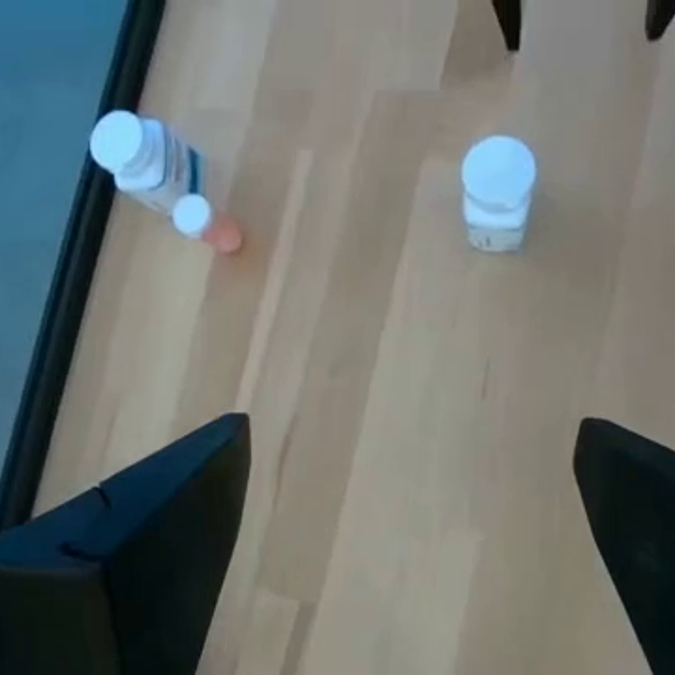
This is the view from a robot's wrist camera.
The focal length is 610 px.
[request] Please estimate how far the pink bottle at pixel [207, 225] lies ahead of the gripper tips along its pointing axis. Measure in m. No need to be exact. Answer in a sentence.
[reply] Counting only the direction the gripper points, the pink bottle at pixel [207, 225] is ahead of the jaw tips by 0.30 m.
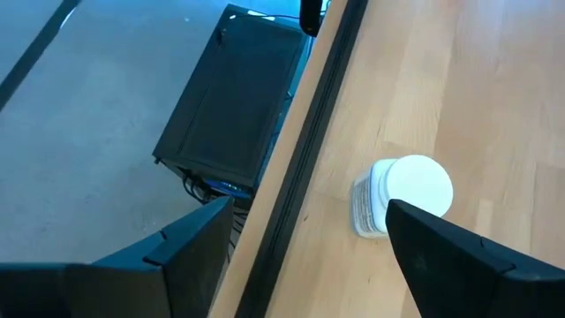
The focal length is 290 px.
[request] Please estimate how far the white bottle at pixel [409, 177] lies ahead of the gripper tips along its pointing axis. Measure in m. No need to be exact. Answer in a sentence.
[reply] Counting only the direction the gripper points, the white bottle at pixel [409, 177] is ahead of the jaw tips by 0.05 m.
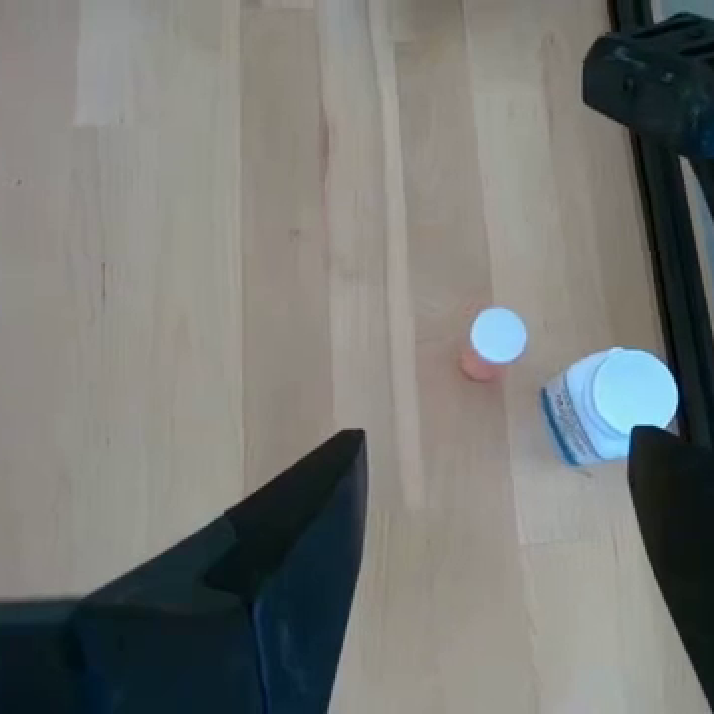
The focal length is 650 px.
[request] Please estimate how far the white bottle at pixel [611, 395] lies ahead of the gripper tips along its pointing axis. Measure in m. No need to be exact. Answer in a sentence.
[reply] Counting only the direction the gripper points, the white bottle at pixel [611, 395] is ahead of the jaw tips by 0.16 m.
